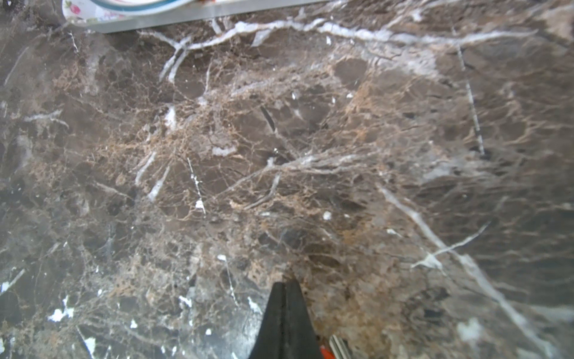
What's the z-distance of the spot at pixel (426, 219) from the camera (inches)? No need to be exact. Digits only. 3
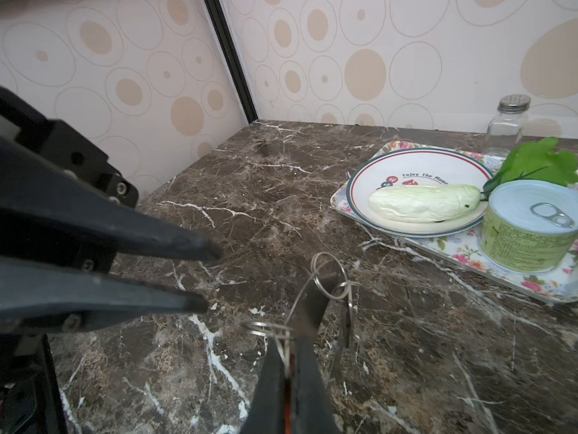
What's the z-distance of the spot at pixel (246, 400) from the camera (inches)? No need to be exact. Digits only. 10
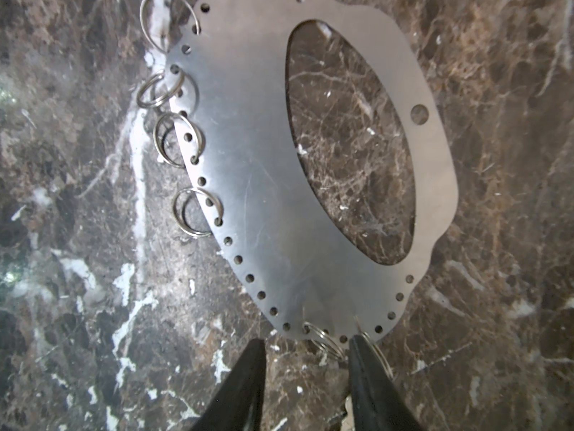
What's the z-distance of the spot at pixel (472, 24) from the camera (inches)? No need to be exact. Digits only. 4
